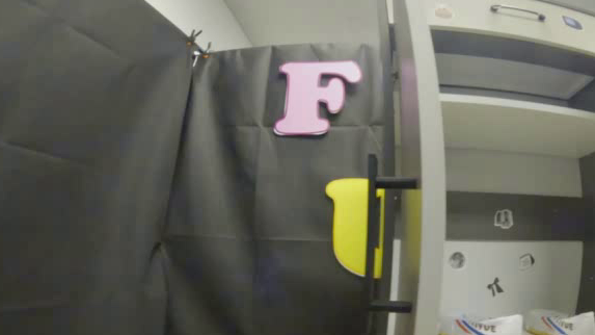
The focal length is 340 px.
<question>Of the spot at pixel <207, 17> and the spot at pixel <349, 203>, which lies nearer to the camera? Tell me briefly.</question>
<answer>The spot at pixel <349, 203>, by the look of it.</answer>
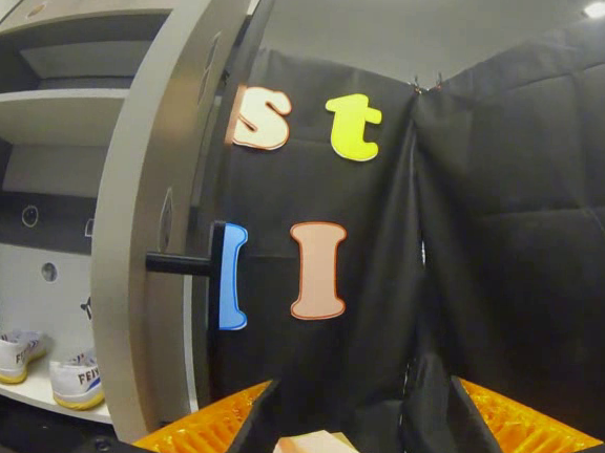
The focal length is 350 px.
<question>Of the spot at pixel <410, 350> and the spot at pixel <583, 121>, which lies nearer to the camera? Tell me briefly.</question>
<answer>The spot at pixel <583, 121>, by the look of it.</answer>
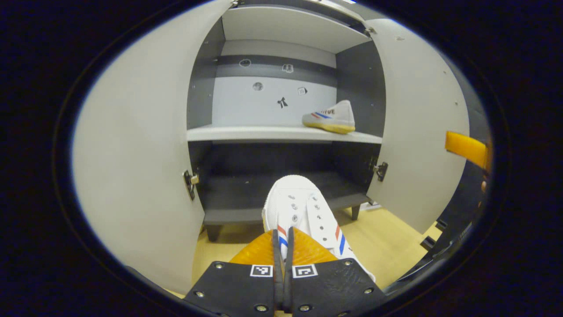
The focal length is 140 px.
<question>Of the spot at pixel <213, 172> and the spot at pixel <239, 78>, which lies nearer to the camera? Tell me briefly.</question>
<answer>The spot at pixel <239, 78>, by the look of it.</answer>
